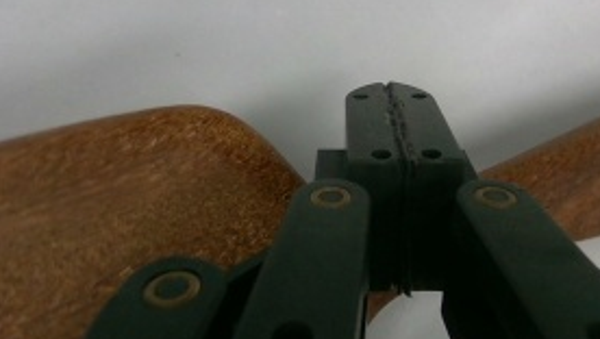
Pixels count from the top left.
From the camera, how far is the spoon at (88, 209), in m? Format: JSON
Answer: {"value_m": 0.098}
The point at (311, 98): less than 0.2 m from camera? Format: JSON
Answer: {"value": true}
